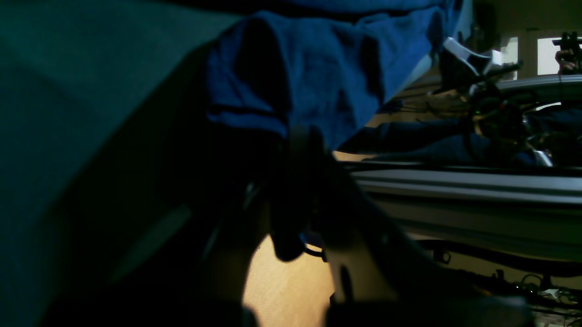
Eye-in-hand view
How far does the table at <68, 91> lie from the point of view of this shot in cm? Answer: 7.1 centimetres
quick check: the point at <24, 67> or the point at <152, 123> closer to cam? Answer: The point at <24, 67>
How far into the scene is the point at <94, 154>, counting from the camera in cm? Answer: 7.7 centimetres
